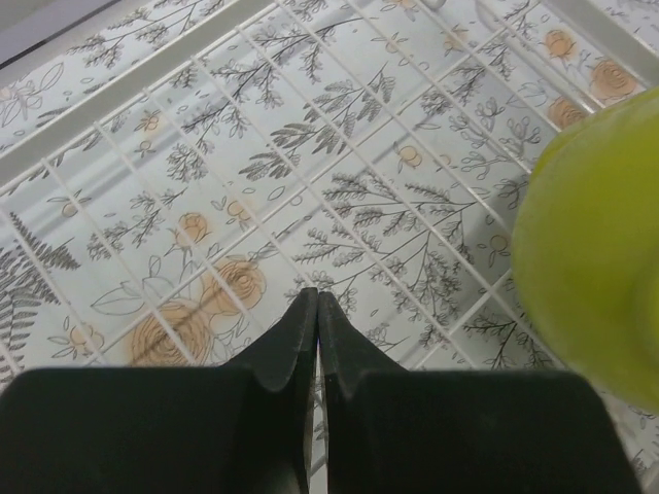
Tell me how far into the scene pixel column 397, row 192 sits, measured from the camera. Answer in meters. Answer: 0.221
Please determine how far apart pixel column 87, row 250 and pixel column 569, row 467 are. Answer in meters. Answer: 0.226
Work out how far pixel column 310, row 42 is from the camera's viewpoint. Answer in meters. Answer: 0.246
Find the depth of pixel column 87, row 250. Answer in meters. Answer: 0.207
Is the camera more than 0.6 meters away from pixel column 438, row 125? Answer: No
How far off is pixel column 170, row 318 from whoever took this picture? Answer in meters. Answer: 0.199
